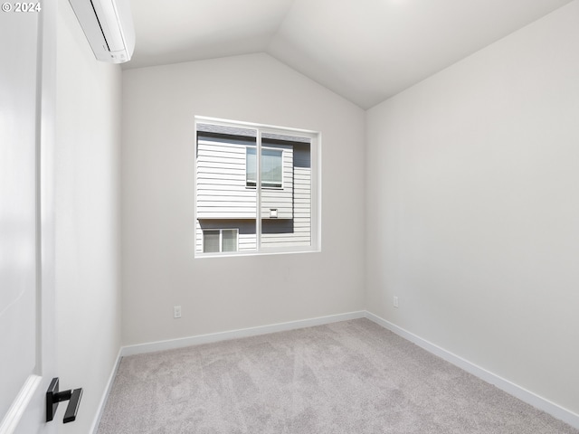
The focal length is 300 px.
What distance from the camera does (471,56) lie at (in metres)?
2.41

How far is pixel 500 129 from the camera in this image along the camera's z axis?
2219mm

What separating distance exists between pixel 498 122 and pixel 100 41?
2575 millimetres

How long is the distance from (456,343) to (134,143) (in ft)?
10.8

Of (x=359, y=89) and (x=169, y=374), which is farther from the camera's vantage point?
(x=359, y=89)

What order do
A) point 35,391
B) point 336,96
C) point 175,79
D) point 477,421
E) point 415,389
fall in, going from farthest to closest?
point 336,96 → point 175,79 → point 415,389 → point 477,421 → point 35,391

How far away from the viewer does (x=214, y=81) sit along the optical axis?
301cm

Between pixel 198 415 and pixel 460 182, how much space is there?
102 inches

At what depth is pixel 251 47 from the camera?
3025 millimetres

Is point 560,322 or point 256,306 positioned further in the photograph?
point 256,306

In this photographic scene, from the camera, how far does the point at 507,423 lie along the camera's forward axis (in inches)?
72.5

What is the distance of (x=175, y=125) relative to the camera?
9.43ft

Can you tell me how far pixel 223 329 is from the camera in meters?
3.06

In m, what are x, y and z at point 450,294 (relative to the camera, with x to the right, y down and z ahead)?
(1.38, 0.67, 2.62)

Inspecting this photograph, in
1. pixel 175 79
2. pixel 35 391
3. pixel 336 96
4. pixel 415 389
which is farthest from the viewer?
pixel 336 96

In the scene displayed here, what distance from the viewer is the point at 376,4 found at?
87.5 inches

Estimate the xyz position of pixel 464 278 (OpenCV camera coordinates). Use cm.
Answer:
(144, 50, 249)

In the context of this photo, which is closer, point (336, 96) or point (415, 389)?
point (415, 389)

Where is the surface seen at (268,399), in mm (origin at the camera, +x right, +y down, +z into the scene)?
(-146, 1255, 2094)

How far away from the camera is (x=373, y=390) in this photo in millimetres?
2195

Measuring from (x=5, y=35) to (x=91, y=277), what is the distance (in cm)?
152

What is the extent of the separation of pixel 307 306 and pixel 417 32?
2.79 metres

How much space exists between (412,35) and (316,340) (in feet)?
9.28
